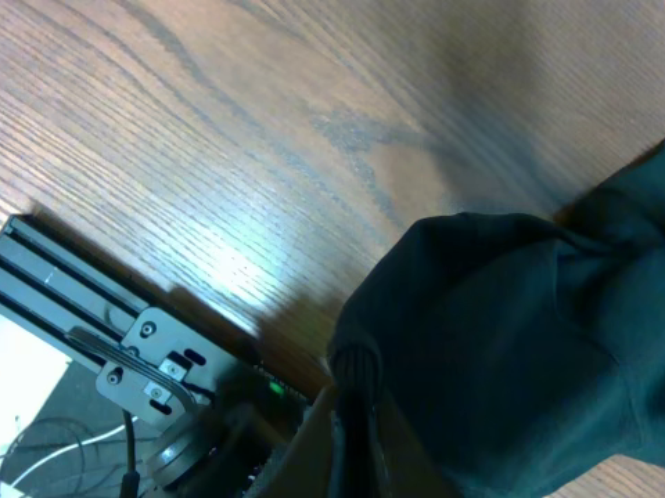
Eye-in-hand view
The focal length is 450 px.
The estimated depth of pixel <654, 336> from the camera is 28.9 centimeters.
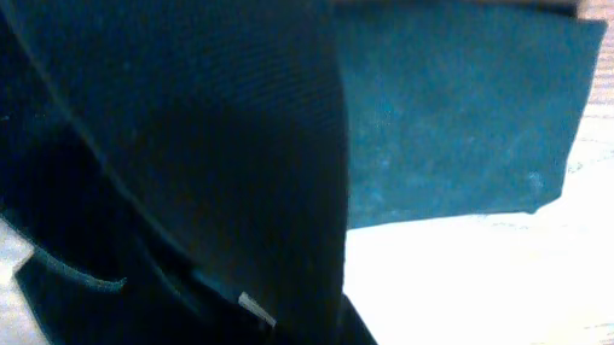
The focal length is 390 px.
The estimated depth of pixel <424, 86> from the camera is 20.1 centimeters.
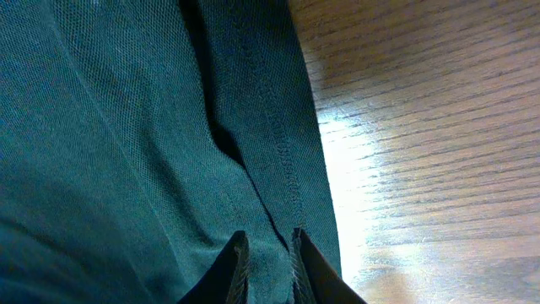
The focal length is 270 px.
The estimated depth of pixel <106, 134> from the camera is 12.7 centimeters.
